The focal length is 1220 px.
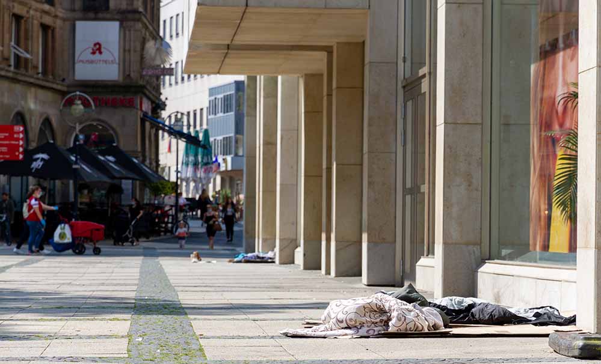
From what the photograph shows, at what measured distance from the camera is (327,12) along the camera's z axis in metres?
19.5

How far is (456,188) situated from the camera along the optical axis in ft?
49.2

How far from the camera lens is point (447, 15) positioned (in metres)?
15.2

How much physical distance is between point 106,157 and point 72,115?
2.15m

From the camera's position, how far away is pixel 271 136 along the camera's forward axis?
3102 cm

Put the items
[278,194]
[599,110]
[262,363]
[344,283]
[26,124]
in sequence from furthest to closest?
1. [26,124]
2. [278,194]
3. [344,283]
4. [599,110]
5. [262,363]

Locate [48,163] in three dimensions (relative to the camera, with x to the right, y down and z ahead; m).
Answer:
(-7.90, -0.59, 38.09)

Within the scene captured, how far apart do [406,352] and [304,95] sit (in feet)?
55.8

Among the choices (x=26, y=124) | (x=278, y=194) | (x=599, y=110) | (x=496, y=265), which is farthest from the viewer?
(x=26, y=124)

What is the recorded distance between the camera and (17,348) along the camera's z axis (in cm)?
966

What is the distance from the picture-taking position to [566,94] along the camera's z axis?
44.2 ft

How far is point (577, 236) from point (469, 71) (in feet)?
15.2

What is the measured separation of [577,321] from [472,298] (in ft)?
7.57

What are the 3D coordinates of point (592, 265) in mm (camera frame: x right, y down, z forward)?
(2523, 724, 10492)

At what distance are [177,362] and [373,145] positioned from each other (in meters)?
11.2

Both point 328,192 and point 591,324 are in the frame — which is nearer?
point 591,324

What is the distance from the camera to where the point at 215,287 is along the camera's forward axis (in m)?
18.9

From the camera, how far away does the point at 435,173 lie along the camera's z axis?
15938 millimetres

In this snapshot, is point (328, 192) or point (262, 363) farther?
point (328, 192)

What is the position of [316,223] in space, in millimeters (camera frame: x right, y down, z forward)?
(345, 874, 25797)

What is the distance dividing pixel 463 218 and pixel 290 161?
45.5 feet

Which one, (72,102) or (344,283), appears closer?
(344,283)

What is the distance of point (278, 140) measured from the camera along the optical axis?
28.9 metres
